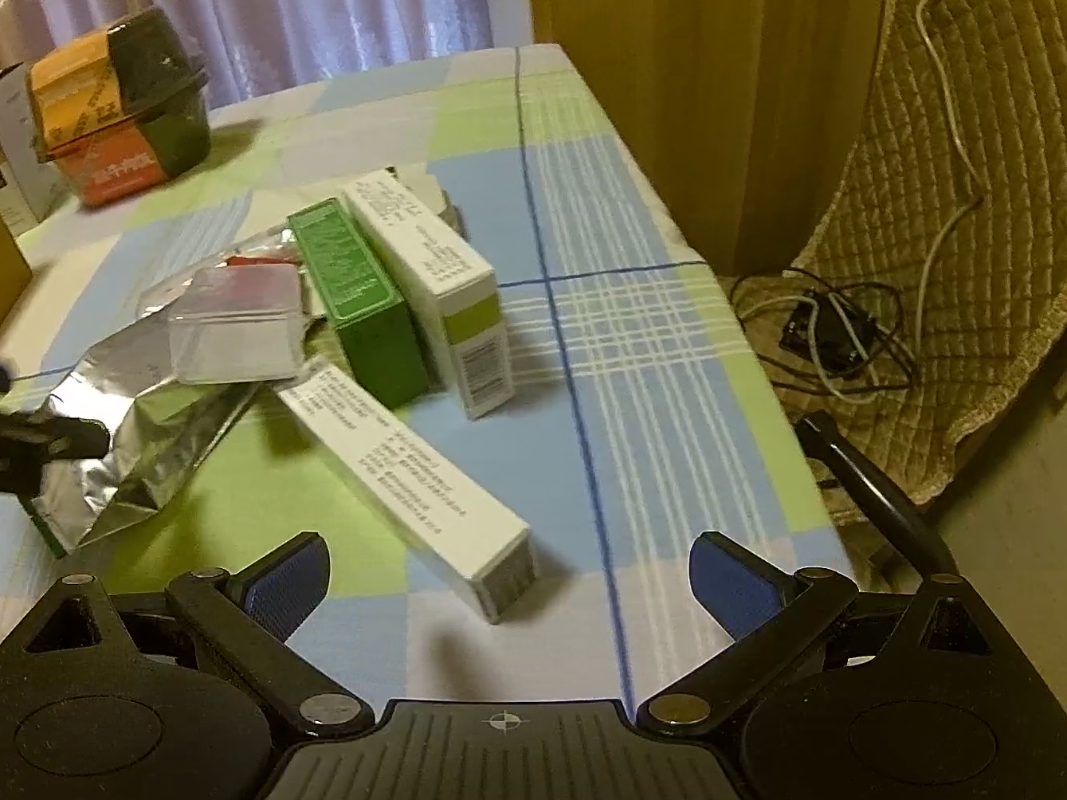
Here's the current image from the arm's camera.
(1) Before I pick it up, is the long white box located at 410,481 wider than 1 centimetre?
Solution: yep
(2) Which one is more in the foreground, the tabletop located at 665,352 or the white-and-green box located at 430,270?
Solution: white-and-green box
(3) Okay, the long white box located at 410,481 versus the instant-noodle bowls located at 114,107: which one's closer to the camera?
Solution: long white box
